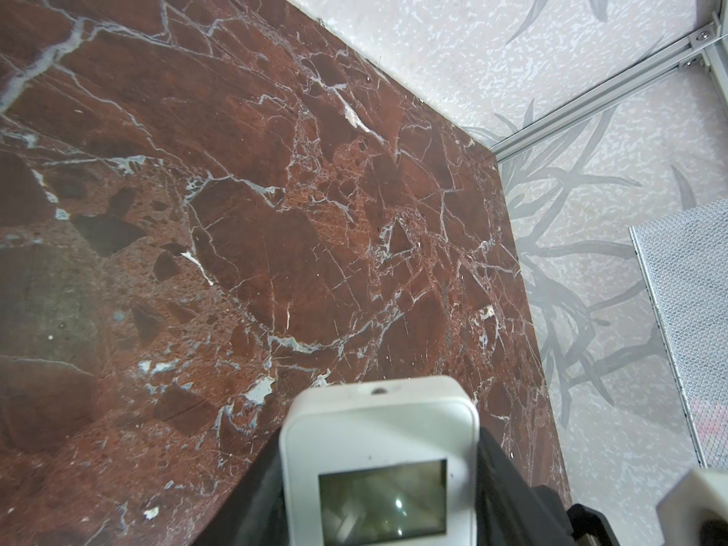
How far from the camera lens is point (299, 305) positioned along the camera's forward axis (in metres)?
0.26

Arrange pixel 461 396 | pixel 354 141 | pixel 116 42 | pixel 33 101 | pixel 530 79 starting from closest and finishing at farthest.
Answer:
1. pixel 461 396
2. pixel 33 101
3. pixel 116 42
4. pixel 354 141
5. pixel 530 79

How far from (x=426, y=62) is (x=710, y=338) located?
59.5 centimetres

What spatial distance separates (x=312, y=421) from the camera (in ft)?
0.26

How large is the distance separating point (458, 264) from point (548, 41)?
14.13 inches

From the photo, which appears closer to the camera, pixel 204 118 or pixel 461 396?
pixel 461 396

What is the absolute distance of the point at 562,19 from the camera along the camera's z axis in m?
0.43

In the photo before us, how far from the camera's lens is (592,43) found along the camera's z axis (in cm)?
46.9

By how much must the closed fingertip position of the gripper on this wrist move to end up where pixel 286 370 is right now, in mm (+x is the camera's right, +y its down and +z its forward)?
(-65, 19, 148)

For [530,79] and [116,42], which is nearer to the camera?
[116,42]

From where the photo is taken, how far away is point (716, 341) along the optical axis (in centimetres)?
42.4

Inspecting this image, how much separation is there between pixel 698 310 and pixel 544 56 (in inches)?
17.84

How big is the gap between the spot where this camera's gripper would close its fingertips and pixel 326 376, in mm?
176

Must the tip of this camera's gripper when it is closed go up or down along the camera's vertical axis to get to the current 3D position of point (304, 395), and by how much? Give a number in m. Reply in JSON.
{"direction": "up", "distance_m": 0.019}

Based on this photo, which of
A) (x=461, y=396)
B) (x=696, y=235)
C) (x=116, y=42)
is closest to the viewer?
(x=461, y=396)

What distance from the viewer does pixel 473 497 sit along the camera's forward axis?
86mm

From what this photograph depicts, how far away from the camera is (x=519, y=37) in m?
0.45

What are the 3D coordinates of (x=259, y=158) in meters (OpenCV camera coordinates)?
(-0.088, -0.091, 0.269)

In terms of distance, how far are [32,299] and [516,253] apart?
66.3 cm

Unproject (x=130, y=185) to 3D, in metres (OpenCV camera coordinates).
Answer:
(-0.146, -0.051, 0.204)

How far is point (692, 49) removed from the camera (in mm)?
456

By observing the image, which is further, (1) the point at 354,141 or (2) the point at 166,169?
(1) the point at 354,141

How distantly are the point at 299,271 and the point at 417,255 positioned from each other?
0.17 m

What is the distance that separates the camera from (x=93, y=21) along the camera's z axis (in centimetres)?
21.2

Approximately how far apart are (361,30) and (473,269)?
1.176 feet

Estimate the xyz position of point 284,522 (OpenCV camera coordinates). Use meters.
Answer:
(-0.021, 0.063, 0.085)

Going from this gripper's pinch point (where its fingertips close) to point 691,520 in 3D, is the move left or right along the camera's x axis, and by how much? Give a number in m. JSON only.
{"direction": "right", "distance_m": 0.095}
